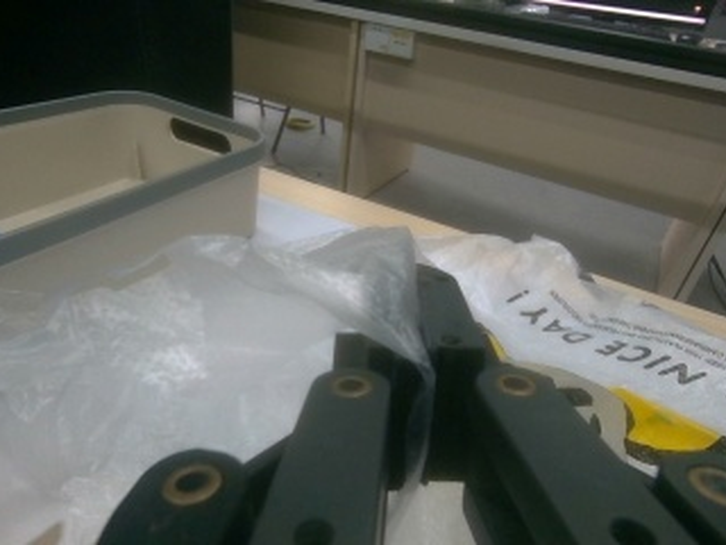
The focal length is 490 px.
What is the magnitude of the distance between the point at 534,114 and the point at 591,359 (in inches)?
53.13

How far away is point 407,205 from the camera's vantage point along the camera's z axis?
6.780 ft

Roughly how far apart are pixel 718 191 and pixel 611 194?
266mm

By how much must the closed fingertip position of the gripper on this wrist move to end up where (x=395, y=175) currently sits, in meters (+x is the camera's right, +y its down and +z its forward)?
(0.140, -0.443, 2.128)

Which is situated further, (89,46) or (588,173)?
(588,173)

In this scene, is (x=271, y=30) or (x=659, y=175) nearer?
(x=659, y=175)

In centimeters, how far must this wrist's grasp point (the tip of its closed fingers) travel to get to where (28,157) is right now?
44.5

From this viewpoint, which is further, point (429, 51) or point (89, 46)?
point (429, 51)

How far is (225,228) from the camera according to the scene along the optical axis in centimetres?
40.4

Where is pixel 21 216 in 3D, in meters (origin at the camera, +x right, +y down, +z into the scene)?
(-0.299, -0.049, 0.429)

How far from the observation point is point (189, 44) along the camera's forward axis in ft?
3.79

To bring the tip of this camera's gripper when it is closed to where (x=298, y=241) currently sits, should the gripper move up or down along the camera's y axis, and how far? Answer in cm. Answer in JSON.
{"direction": "up", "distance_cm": 3.3}

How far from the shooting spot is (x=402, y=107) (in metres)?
1.67

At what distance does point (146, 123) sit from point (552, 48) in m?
1.19

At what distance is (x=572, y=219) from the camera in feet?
6.99

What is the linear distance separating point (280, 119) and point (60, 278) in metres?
2.52

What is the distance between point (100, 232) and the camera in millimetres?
299

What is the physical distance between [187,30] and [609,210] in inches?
75.04

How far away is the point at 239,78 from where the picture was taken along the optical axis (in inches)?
75.91

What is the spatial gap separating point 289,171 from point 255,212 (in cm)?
187.9

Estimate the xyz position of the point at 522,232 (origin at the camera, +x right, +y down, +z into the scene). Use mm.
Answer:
(640, -159, 1977)

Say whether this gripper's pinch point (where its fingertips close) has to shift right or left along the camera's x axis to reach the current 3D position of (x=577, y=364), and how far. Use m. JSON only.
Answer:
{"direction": "right", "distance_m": 0.122}

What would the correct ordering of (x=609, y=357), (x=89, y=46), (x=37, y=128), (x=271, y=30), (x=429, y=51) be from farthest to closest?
(x=271, y=30), (x=429, y=51), (x=89, y=46), (x=37, y=128), (x=609, y=357)

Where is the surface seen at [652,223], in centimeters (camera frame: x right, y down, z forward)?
(128.0, -21.6, 217.5)

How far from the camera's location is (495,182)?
2.36 meters

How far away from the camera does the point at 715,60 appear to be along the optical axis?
1.19 meters

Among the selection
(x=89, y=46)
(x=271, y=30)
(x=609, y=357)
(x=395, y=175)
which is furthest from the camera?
(x=395, y=175)
